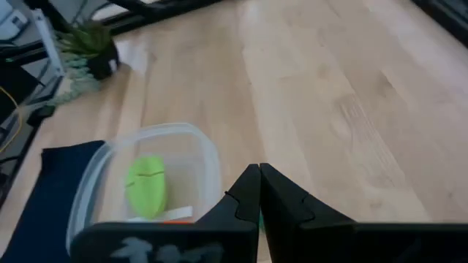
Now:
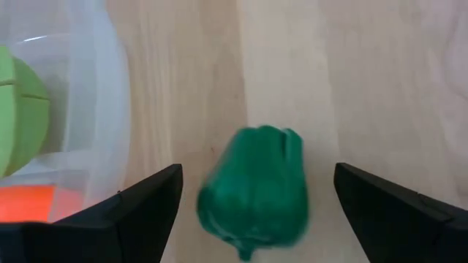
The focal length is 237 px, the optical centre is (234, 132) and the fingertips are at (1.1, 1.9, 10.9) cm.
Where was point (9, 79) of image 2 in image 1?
[162, 170]
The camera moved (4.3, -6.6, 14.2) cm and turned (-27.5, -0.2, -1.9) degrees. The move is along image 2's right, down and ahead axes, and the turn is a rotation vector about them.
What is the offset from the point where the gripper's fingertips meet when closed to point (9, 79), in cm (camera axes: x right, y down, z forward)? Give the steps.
Match in image 1: (162, 170)
Lens distortion: small
Corrected for the turn = (162, 170) rotated by (27.5, 0.2, 1.9) degrees = (161, 51)
Disparity in x = 161 − 9 = 152 px
Pixels from centre = 161 − 234 = -73 px
Depth = (focal length × move right − pixels from centre × move ahead) / disparity = (237 × 4.3 − (-73) × 14.2) / 152 = (1019.1 − (-1036.6)) / 152 = 2055.7 / 152 = 13.5 cm
Right of the camera = (x − centre x) × depth / focal length = (9 − 234) × 13.5 / 237 = -12.8 cm
Down from the camera = (y − centre y) × depth / focal length = (79 − 132) × 13.5 / 237 = -3.0 cm
Offset = (right, down, depth) − fingertips = (-12.8, -3.0, 13.5) − (1.1, 1.9, 10.9) = (-13.9, -4.9, 2.6) cm
If I closed now, would that point be between the fingertips? no
